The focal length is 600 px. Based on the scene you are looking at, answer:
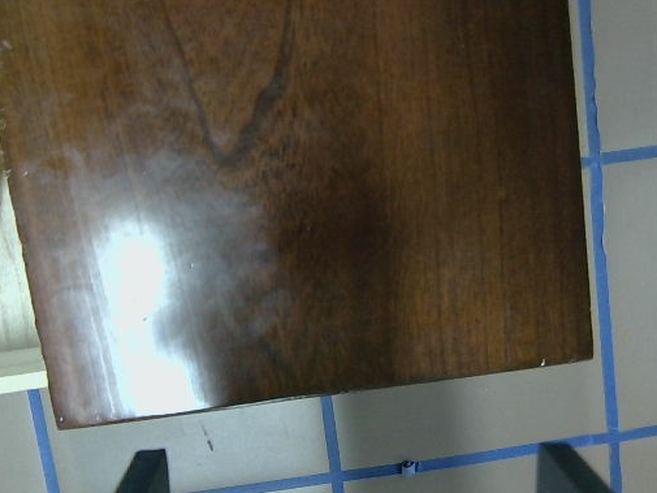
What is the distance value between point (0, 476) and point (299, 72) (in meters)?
0.45

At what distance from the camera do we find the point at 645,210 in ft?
1.68

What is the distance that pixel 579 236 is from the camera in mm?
286

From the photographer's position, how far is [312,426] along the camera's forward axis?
514 millimetres

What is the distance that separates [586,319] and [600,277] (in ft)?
0.82

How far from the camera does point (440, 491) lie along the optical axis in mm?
533

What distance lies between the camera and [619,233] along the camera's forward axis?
51.4cm

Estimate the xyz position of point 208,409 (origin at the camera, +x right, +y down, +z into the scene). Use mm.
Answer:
(-57, 77, 285)

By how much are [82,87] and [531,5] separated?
0.658 feet

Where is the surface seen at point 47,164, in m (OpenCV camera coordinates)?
(-0.125, -0.037, 0.264)

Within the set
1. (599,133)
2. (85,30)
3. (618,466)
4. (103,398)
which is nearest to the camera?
(85,30)

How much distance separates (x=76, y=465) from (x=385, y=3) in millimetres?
451

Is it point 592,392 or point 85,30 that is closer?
point 85,30

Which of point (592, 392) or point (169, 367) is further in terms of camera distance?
point (592, 392)

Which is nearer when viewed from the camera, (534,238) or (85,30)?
(85,30)

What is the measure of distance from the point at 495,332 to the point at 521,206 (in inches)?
2.39

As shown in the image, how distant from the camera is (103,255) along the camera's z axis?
271 mm

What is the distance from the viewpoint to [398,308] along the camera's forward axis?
0.28 metres

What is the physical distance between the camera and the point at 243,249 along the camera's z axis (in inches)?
10.87

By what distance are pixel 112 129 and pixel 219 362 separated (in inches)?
4.61

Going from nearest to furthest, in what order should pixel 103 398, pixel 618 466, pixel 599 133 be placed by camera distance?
pixel 103 398 < pixel 599 133 < pixel 618 466

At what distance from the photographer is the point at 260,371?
0.28 metres

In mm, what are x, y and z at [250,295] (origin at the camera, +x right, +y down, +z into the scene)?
(-36, 23, 280)
